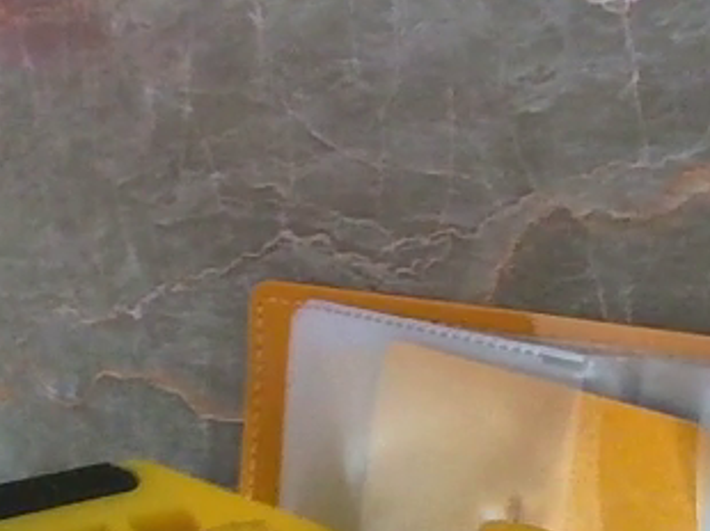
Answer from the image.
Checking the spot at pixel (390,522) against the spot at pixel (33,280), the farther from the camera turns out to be the spot at pixel (33,280).
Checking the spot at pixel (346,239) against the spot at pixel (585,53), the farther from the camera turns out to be the spot at pixel (346,239).
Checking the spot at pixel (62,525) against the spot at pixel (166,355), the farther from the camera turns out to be the spot at pixel (166,355).
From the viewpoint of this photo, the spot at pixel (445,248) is 151 millimeters away.
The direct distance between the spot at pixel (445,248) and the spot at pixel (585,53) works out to 39 millimeters.
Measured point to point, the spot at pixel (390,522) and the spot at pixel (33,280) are 125 millimeters apart.
